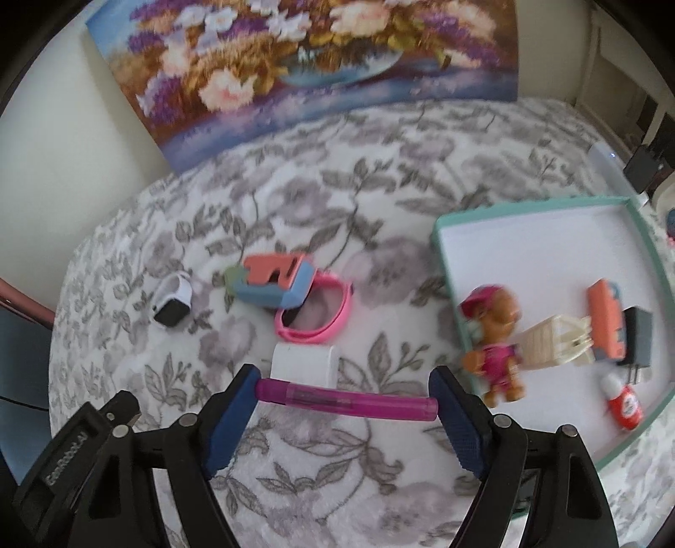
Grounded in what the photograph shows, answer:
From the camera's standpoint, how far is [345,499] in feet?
0.498

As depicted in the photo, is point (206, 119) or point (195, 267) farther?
point (206, 119)

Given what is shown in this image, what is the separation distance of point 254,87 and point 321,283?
0.990ft

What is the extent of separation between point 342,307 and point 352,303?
0.062ft

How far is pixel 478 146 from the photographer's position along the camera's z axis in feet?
0.787

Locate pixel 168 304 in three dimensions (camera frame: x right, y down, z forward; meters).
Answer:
(-0.172, 0.008, 0.217)

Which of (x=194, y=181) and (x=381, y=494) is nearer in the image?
(x=381, y=494)

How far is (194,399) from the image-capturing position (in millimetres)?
204

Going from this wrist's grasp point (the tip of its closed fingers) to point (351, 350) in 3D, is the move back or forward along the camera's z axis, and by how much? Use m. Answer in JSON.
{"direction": "forward", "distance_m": 0.064}

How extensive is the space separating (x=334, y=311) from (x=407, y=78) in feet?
1.114

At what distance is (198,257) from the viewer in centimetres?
26.2

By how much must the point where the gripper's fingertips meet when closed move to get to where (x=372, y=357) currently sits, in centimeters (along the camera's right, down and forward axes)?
(2.1, 0.9, 5.9)

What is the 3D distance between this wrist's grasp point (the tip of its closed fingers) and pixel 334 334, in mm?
72

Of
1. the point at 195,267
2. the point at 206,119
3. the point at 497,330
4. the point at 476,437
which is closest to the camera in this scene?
the point at 476,437

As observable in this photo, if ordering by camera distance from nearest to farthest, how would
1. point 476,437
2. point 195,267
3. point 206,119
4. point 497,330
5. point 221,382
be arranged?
point 476,437 → point 497,330 → point 221,382 → point 195,267 → point 206,119

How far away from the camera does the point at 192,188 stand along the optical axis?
0.321m

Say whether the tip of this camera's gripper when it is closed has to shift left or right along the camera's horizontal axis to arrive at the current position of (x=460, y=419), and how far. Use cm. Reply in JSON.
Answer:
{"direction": "right", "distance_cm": 3.9}

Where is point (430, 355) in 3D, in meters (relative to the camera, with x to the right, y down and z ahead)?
(0.065, 0.043, 0.180)

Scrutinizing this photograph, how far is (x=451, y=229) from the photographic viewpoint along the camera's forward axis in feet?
0.634

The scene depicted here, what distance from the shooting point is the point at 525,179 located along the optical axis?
0.213m

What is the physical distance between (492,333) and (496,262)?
82mm

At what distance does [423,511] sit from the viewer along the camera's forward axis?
0.448ft

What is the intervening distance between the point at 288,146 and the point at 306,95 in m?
0.086

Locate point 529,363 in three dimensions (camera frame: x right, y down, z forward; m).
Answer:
(0.132, 0.047, 0.144)

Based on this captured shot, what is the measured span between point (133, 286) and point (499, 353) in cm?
41.9

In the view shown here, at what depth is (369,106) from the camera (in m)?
0.302

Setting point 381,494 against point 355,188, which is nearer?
point 381,494
